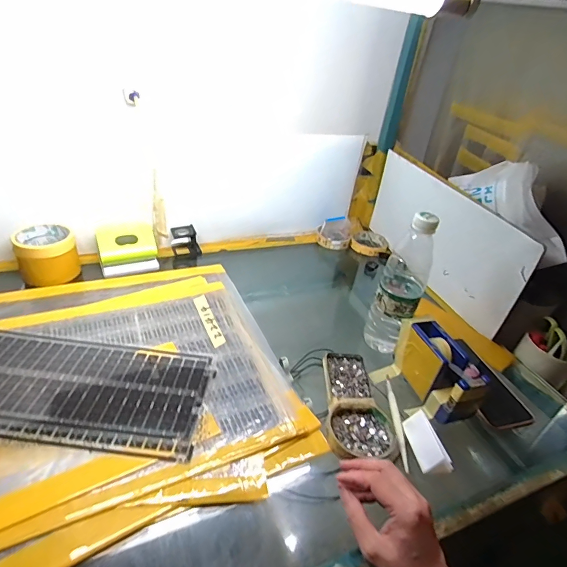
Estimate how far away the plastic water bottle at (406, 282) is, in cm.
57.0
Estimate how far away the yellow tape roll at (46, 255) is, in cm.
66.0
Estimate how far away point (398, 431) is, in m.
0.493
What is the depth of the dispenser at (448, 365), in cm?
52.8
